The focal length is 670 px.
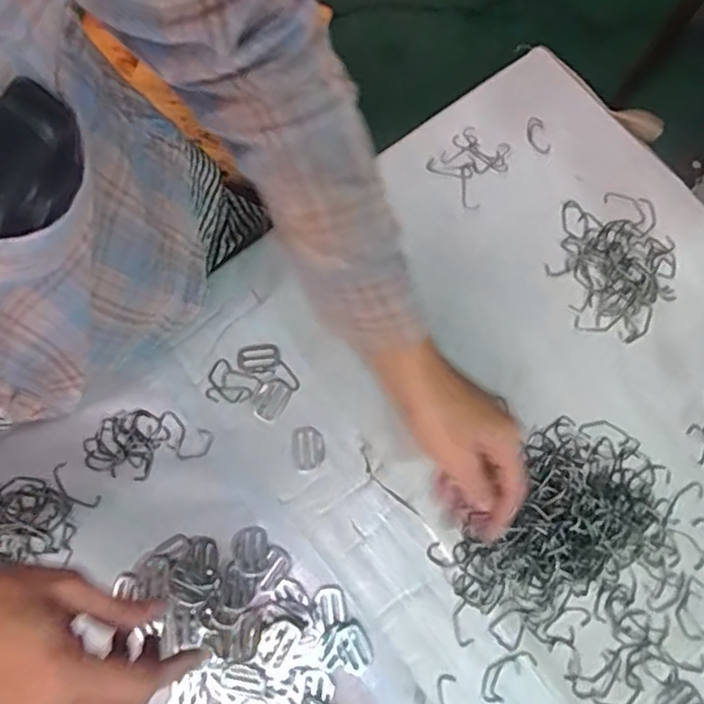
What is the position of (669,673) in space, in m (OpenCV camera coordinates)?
(0.232, 0.235, 0.502)

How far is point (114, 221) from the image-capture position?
40.4 centimetres

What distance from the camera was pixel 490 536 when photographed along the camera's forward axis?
44.8 centimetres

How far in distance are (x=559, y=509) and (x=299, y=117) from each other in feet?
1.126

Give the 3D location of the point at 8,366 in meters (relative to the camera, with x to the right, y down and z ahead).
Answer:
(-0.192, 0.008, 0.372)

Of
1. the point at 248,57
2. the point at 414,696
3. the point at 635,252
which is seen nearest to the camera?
the point at 248,57

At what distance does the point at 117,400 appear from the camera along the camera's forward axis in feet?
1.751

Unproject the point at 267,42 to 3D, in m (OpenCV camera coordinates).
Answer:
(-0.041, -0.151, 0.320)

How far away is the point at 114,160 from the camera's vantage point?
15.03 inches

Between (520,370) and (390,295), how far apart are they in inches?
8.78

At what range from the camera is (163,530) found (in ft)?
1.678

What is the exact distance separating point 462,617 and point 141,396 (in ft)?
0.983

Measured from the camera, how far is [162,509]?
51.6 cm

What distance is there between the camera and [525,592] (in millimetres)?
508

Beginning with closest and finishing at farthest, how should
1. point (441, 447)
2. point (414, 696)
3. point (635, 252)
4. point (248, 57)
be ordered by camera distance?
point (248, 57), point (441, 447), point (414, 696), point (635, 252)

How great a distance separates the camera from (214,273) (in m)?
0.559

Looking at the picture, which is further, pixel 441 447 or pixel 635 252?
pixel 635 252

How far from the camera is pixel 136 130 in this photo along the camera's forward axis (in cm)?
42.0

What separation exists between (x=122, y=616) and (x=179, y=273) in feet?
0.767

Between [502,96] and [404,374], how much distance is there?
35.1cm

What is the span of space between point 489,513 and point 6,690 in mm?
286

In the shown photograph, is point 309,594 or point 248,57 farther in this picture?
point 309,594
